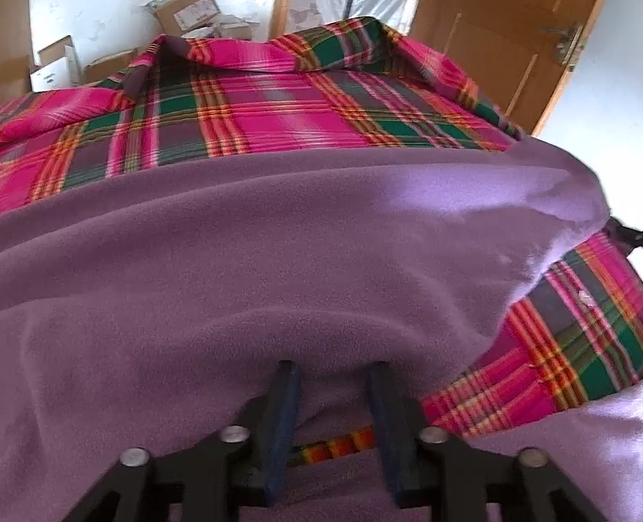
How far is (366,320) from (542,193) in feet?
0.689

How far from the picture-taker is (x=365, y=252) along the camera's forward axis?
15.4 cm

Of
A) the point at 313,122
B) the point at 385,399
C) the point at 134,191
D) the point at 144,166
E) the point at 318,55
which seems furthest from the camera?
the point at 318,55

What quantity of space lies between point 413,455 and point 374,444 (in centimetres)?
5.0

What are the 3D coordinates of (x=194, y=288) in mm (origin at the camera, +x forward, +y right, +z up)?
(130, -52, -11)

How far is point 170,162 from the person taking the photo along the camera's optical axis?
0.204 m

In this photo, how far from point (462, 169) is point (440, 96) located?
26.1cm

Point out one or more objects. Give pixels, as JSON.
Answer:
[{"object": "boxes", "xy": [191, 13]}]

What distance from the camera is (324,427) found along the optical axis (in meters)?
0.111

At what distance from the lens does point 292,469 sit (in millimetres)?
98

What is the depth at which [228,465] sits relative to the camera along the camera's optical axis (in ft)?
0.209

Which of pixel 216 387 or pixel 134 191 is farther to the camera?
pixel 134 191

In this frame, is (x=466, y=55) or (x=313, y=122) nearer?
(x=313, y=122)

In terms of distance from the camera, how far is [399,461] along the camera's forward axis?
0.066 m

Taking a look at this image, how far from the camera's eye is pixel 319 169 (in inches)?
7.41

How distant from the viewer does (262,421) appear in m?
0.079

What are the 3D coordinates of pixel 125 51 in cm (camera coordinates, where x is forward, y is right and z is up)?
(77.2, -63.3, 68.6)

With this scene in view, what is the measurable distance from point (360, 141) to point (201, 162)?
13.3 centimetres
